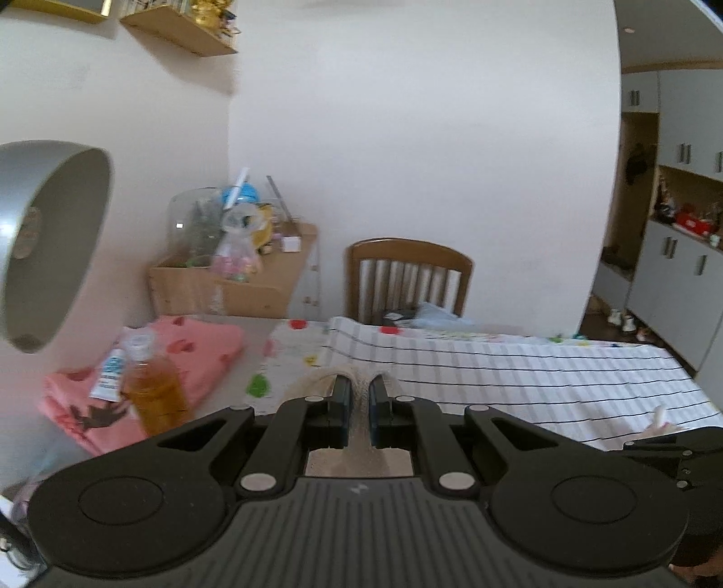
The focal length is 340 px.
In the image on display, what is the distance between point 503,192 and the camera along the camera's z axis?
121.6 cm

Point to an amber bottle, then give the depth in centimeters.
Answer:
(154, 394), 30.3 centimeters

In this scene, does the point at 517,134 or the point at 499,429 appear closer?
the point at 499,429

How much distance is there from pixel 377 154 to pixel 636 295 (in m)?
2.540

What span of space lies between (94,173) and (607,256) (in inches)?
140.49

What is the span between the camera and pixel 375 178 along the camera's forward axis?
1213 mm

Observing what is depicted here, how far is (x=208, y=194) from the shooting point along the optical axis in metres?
0.792

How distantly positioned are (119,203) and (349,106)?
87.1 centimetres

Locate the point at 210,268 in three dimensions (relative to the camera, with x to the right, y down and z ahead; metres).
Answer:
(-0.347, -0.076, 0.738)

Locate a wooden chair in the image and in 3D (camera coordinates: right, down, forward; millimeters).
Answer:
[407, 276], at (191, -97, 1317)

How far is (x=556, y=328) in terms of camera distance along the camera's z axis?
1.477 meters

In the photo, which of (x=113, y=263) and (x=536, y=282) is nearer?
(x=113, y=263)

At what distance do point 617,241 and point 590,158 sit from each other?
2.138m

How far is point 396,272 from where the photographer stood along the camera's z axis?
132.7cm

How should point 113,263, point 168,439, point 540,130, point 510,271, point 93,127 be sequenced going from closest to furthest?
point 168,439, point 93,127, point 113,263, point 540,130, point 510,271

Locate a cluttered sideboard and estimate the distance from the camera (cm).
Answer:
(235,281), 71.7 cm

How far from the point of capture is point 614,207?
8.313ft

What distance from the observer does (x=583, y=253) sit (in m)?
1.312

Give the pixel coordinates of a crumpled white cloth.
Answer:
[655, 421]

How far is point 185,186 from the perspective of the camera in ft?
2.855

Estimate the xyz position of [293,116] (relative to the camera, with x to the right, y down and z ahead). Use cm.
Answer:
(-24.3, -68.7, 111.0)

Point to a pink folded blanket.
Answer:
[181,362]

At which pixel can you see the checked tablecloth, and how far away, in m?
(520, 376), 0.581 m
